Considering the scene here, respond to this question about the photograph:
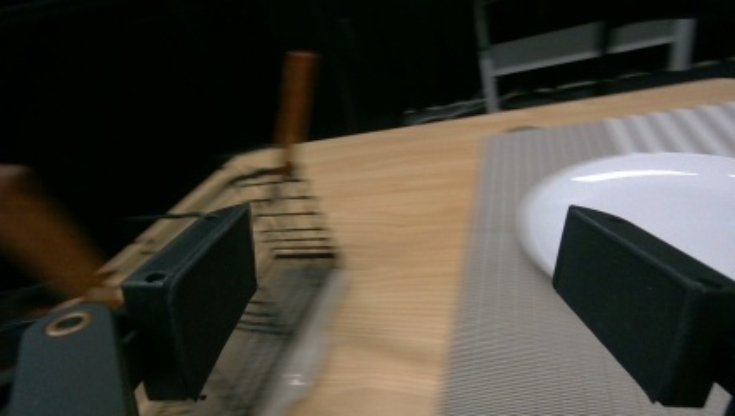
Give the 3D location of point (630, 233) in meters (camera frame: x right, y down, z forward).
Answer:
(0.054, 0.005, 0.076)

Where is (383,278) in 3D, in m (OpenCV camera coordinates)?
(0.016, 0.065, 0.349)

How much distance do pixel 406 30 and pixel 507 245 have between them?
2.072 metres

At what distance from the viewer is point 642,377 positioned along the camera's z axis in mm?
69

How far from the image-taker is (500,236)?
0.348 meters

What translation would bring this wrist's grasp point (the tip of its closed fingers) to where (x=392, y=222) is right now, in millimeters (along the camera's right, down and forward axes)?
(20, 10, 307)

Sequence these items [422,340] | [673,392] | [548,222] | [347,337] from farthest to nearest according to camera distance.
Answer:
[548,222], [347,337], [422,340], [673,392]

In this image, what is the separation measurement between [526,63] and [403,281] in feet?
5.835

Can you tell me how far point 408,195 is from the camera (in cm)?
45.9

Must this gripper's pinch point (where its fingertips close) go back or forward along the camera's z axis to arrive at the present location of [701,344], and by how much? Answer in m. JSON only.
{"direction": "back", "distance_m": 0.052}

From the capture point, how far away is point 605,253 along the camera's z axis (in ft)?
0.254

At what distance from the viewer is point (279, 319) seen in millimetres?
333

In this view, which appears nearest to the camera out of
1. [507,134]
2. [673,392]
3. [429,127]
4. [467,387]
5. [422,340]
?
[673,392]

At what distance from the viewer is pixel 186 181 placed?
1425mm

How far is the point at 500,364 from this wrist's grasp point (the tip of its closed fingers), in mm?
184

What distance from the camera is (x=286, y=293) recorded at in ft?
1.181

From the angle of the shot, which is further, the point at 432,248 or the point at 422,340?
the point at 432,248

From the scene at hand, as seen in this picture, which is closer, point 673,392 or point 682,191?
point 673,392

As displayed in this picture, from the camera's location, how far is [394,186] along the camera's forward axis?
489mm

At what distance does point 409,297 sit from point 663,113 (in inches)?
15.16

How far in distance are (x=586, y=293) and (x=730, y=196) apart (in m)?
0.323

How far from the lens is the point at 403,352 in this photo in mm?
276

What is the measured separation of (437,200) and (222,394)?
0.283 metres

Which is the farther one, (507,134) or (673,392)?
(507,134)

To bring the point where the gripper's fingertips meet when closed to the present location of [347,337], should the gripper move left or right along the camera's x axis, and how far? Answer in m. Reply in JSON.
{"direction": "left", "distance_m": 0.024}

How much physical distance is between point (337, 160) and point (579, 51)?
5.306ft

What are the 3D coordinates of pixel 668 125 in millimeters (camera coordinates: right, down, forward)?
(337, -92, 418)
